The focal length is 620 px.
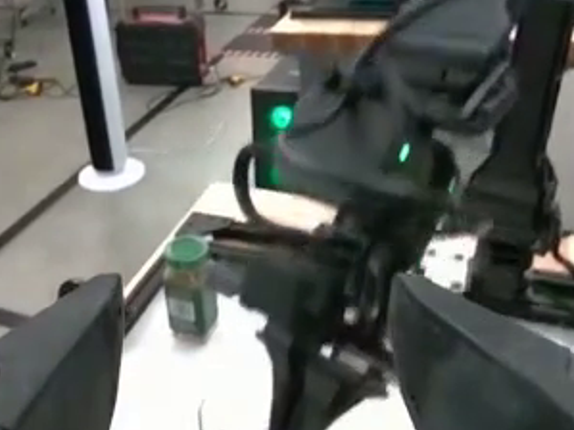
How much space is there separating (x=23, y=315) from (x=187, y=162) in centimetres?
113.8

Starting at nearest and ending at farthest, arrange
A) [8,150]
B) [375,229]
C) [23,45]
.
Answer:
[375,229]
[8,150]
[23,45]

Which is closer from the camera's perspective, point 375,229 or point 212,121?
point 375,229

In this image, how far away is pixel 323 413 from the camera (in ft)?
1.197

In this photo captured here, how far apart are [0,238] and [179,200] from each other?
73.0 centimetres

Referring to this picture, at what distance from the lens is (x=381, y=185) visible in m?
0.302

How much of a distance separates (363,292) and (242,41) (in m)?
4.193

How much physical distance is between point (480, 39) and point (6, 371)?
0.346 meters

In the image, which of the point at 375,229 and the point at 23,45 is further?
the point at 23,45

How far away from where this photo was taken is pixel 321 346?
0.355 m

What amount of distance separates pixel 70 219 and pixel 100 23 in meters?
0.801

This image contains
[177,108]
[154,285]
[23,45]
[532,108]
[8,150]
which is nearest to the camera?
[532,108]

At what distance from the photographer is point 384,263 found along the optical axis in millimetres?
354

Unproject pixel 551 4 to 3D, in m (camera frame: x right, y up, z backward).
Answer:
(0.213, 0.171, -0.530)

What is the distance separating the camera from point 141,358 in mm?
633

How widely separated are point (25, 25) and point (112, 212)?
114.97 inches

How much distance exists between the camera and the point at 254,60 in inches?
157.84

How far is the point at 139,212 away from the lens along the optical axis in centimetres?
249.2

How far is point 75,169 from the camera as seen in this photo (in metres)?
2.813

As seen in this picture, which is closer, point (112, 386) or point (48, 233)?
point (112, 386)

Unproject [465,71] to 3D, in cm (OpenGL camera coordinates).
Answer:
(9.7, 7.9, -35.5)

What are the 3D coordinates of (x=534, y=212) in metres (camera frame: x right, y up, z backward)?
(0.223, 0.003, -0.599)

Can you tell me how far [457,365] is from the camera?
86 mm
